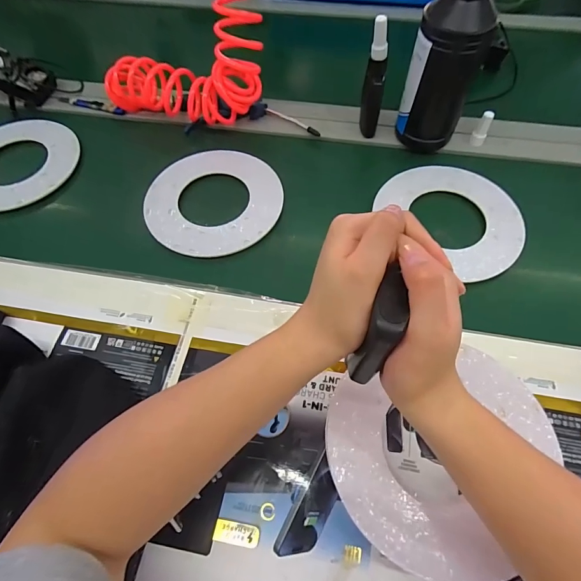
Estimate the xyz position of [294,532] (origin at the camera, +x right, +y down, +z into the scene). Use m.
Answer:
(0.004, 0.221, 0.338)

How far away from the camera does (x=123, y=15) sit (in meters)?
1.136

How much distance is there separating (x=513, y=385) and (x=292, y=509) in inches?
9.28

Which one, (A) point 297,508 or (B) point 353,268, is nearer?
(B) point 353,268

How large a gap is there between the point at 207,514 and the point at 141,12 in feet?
4.419

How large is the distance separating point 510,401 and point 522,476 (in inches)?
5.29

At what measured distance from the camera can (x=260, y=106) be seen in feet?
1.977

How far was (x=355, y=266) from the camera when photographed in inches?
8.37

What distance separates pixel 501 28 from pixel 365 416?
29.68 inches

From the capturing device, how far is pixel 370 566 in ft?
1.055

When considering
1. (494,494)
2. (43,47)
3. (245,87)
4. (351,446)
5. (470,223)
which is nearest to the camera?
(494,494)

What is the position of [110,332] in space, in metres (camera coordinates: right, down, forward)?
(-0.214, 0.050, 0.439)

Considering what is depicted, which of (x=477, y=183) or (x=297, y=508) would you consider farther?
(x=477, y=183)

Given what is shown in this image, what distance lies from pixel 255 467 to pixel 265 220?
0.307 m

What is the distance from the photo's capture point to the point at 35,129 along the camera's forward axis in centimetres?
58.8

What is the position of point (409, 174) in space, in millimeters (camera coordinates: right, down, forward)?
(174, -169, 538)

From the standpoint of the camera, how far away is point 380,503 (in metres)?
0.304

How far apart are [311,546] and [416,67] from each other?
0.558 m

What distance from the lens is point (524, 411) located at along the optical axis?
33.2 cm

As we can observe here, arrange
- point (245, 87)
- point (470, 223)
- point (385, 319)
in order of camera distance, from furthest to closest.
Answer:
1. point (245, 87)
2. point (470, 223)
3. point (385, 319)

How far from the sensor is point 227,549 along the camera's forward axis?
33.4 cm

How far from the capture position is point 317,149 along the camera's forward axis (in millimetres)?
598
